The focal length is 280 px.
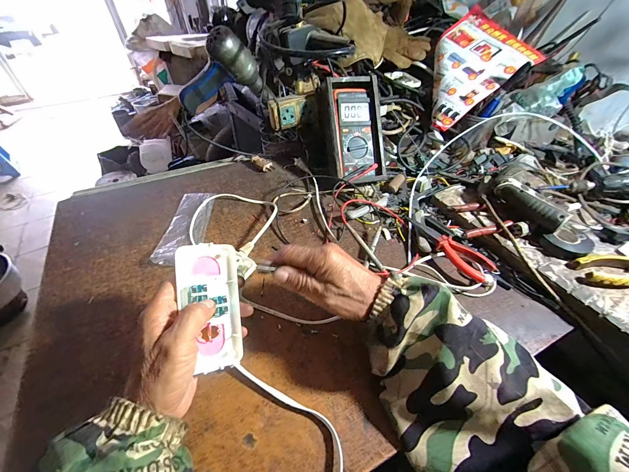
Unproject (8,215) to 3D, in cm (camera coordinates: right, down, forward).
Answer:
(-188.3, -12.4, 170.8)

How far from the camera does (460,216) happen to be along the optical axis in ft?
1.657

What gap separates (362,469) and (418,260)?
29.0 centimetres

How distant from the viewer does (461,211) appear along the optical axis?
509 mm

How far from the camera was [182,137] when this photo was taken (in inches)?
74.31

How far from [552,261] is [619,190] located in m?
0.264

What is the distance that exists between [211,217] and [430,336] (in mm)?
403

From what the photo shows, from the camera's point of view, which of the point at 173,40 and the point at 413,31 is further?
the point at 173,40

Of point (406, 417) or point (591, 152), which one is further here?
point (591, 152)

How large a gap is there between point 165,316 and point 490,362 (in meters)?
0.310

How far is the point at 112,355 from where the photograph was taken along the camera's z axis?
33.3cm

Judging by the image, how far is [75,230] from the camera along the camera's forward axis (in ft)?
1.544

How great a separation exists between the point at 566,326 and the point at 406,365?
27.6 centimetres

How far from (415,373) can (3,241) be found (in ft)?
7.293

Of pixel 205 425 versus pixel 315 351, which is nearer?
pixel 205 425

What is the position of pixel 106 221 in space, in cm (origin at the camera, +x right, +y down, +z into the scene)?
(-36.4, -2.5, 48.6)

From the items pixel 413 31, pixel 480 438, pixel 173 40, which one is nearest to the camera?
pixel 480 438

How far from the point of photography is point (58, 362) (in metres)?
0.323

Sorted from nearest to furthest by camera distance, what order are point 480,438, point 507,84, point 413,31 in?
point 480,438
point 507,84
point 413,31

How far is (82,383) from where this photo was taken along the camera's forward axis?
309 mm

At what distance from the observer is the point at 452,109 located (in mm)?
626

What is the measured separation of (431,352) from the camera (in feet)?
0.897

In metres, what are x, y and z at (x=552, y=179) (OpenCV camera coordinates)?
(0.524, -0.124, 0.611)
